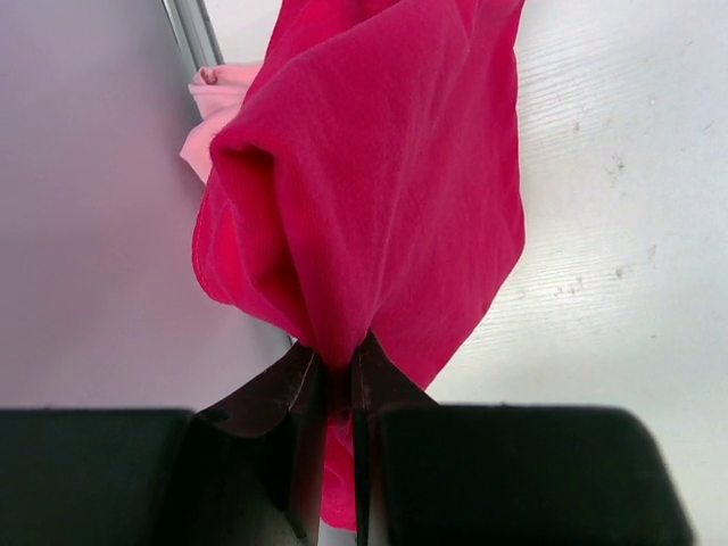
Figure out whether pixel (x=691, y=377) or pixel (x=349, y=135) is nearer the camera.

pixel (x=349, y=135)

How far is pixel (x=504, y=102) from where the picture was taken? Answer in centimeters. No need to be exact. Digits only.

32

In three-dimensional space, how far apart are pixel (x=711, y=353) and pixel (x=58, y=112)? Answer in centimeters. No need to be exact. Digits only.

52

